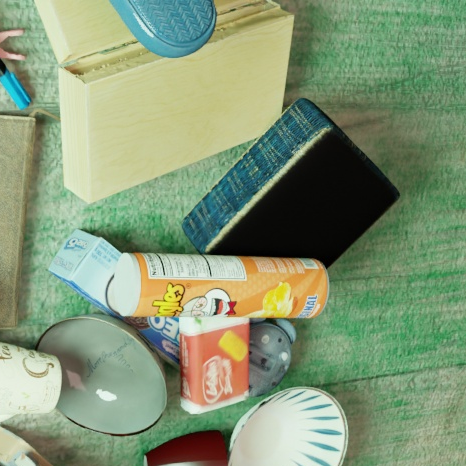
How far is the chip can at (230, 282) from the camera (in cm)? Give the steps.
Edge pixels: (107, 287), (328, 290)
True span parallel to the image plane: about 22.3 cm
Span in the image = sqrt((328 - 107)^2 + (290 - 287)^2) = 221 px
Focal length: about 920 px
Distance from the camera = focal length * true span / span in the image = 920 * 22.3 / 221 = 92.8 cm
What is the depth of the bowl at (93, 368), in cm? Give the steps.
Edge pixels: (37, 349), (154, 350)
True span parallel to the image plane: about 12.3 cm
Span in the image = sqrt((154 - 37)^2 + (350 - 349)^2) = 117 px
Distance from the camera = focal length * true span / span in the image = 920 * 12.3 / 117 = 96.7 cm
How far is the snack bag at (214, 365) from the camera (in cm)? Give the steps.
Edge pixels: (214, 316), (214, 409)
True span parallel to the image plane: about 10.1 cm
Span in the image = 409 - 316 = 93 px
Distance from the camera = focal length * true span / span in the image = 920 * 10.1 / 93 = 99.9 cm
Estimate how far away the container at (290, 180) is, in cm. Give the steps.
Edge pixels: (200, 252), (332, 120)
True span parallel to the image plane: about 19.9 cm
Span in the image = sqrt((332 - 200)^2 + (252 - 120)^2) = 187 px
Distance from the camera = focal length * true span / span in the image = 920 * 19.9 / 187 = 97.9 cm
